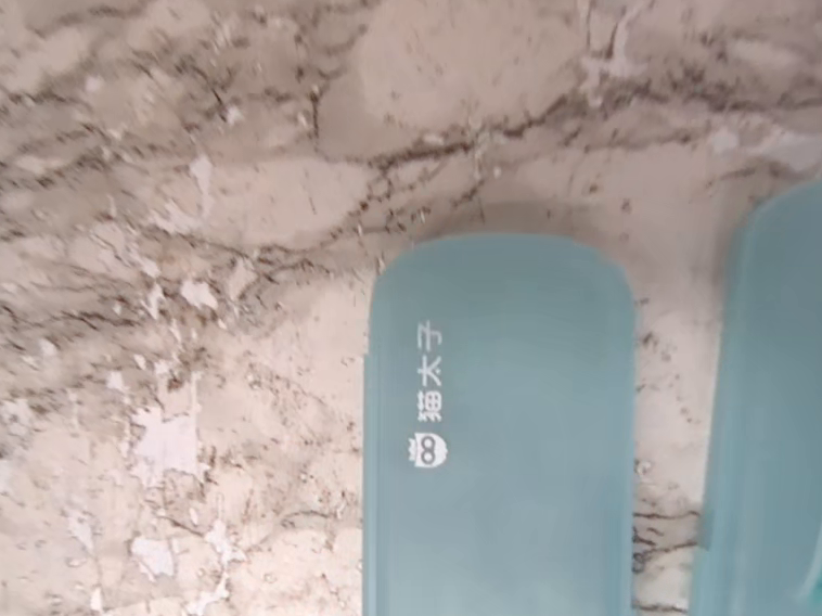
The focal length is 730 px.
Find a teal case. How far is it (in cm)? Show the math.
Location: (498, 366)
Edge pixels: (364, 606), (630, 607)
Size in the image = √((630 - 364)² + (607 - 606)²) = 266 px
True size ≈ 7.5 cm
Distance = focal length · true size / size in the image = 730 · 7.5 / 266 = 20.6 cm
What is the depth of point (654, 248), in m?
0.212
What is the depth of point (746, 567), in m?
0.199
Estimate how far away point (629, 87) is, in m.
0.211
